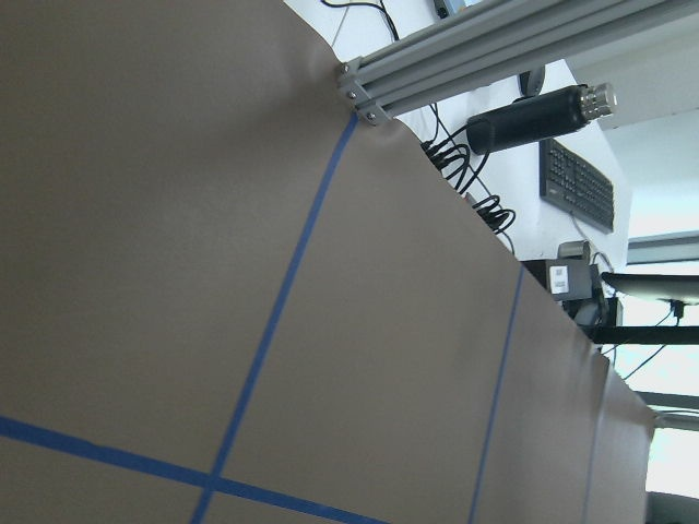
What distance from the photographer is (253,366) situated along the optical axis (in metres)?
0.42

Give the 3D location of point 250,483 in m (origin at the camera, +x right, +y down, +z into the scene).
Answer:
(-0.081, 0.180, 0.417)

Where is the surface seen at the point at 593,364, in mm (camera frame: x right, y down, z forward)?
(516, 212, 1072)

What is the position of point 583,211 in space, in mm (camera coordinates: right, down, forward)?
(610, -138, 1321)

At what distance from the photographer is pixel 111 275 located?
34.0 centimetres

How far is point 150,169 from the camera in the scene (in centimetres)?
36.1

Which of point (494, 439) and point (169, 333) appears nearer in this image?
point (169, 333)

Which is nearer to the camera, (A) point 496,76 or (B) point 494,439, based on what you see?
(A) point 496,76

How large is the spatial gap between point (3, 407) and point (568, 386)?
0.92m

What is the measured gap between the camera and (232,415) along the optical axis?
406 millimetres

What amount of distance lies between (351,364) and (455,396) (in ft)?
0.70

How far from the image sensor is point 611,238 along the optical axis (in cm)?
153.2

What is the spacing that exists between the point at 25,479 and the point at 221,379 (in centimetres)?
14.1

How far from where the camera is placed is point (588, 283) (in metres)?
1.04

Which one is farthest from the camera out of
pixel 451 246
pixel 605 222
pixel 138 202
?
pixel 605 222

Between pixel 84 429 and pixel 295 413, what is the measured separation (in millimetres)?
181

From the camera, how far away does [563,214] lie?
124.5 cm

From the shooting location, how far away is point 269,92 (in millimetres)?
443

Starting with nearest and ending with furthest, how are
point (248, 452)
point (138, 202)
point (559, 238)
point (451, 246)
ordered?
point (138, 202)
point (248, 452)
point (451, 246)
point (559, 238)

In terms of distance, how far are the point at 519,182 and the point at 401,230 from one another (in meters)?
0.58

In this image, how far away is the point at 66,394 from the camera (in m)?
0.32

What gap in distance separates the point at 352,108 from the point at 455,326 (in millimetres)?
313

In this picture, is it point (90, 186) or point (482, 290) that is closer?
point (90, 186)
